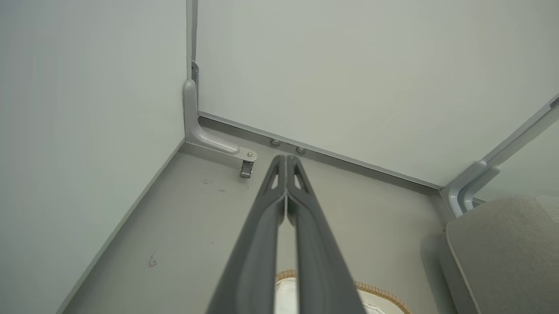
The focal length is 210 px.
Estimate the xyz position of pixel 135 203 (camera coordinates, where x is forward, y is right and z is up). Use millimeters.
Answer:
(426, -296, -111)

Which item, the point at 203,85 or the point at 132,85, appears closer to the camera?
the point at 132,85

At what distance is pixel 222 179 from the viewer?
0.62m

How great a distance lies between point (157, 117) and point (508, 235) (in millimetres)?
764

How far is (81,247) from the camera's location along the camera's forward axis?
304mm

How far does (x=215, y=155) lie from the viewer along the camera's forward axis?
67.6cm

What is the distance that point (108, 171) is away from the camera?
12.55 inches

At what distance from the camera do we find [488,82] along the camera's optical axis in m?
0.52

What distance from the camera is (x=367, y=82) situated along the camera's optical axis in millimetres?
558

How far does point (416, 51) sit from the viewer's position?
49.3 cm

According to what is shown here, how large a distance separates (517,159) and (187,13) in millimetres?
1031

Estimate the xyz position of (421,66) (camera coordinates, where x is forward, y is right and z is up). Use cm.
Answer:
(51.5, 34.9, 20.5)

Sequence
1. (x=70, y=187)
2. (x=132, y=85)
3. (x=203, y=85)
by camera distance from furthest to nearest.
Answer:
(x=203, y=85), (x=132, y=85), (x=70, y=187)

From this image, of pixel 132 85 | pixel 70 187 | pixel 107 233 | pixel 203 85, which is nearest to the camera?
pixel 70 187

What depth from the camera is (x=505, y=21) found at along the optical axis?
1.394 feet

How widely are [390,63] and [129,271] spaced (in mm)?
741

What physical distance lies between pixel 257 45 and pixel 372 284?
2.201 ft

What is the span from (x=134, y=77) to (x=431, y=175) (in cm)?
89.4

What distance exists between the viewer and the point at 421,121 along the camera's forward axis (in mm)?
613

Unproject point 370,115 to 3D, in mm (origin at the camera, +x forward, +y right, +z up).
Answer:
(621, 266, 100)

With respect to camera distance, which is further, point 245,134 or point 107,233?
point 245,134

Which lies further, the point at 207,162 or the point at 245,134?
the point at 245,134

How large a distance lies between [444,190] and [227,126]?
83.9cm
